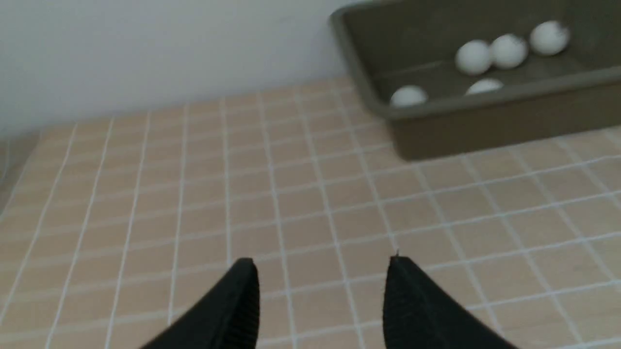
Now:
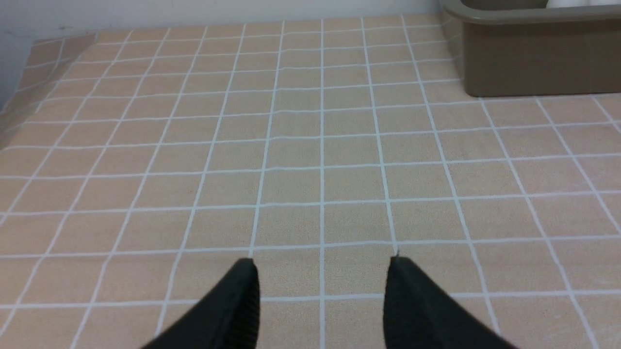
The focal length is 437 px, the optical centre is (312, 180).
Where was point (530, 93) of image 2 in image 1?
[456, 153]
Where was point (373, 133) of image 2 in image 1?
[324, 210]
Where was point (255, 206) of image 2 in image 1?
hidden
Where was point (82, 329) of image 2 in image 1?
out of view
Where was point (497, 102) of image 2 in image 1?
[429, 164]
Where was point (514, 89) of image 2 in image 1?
[442, 151]
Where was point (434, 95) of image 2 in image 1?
[373, 163]
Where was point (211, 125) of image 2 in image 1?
[170, 226]
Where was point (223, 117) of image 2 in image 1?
[180, 215]
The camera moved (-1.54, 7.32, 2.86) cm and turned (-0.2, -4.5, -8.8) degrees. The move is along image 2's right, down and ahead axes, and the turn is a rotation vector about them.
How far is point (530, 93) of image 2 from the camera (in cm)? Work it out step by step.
Same point in image 1: (456, 153)
Lens distortion: small
Corrected for the turn = (456, 153) rotated by (0.2, 4.5, 8.8) degrees = (498, 176)
Parallax in y = 176 - 93 = 83 px
Pixels from centre = 176 - 180 = -4 px
Depth = (focal length × move down - pixels from centre × move ahead) / parallax = (437 × 7.32 - (-4) × 2.86) / 83 = (3198.84 - (-11.44)) / 83 = 3210.28 / 83 = 38.7 cm
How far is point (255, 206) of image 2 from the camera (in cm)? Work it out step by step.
Same point in image 1: hidden, so can't triangulate
Estimated depth ≈ 32.2 cm
